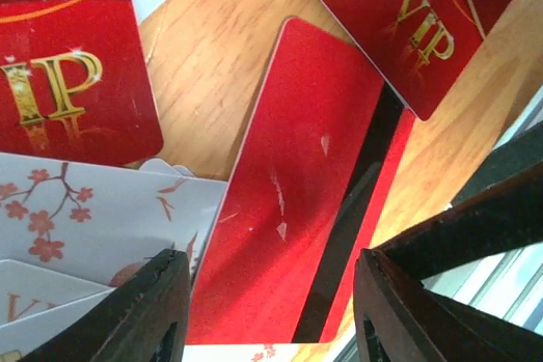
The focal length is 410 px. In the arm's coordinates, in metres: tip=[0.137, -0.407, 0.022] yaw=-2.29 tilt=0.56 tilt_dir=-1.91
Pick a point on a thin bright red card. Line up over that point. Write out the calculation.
Thin bright red card: pixel (275, 240)
Going straight down, the gripper lands at: (249, 249)
Offset right in the picture: about 0.008 m
Offset up in the picture: about 0.000 m
Picture right, in the arm's axes = (cos(yaw), sin(yaw)) = (cos(-2.29), sin(-2.29)) = (-0.659, -0.752)
Picture up, in the arm's axes = (-sin(yaw), cos(yaw)) = (0.752, -0.659)
Move = offset right * picture right + offset up * picture up = 0.008 * (-0.659, -0.752) + 0.000 * (0.752, -0.659) = (-0.005, -0.006) m
New position = tip + move = (0.137, -0.407) + (-0.005, -0.006) = (0.132, -0.413) m
Length of the move = sqrt((-0.005)^2 + (-0.006)^2) = 0.008 m
Lined up before moving (within 0.02 m)? 0.008 < 0.02, so yes
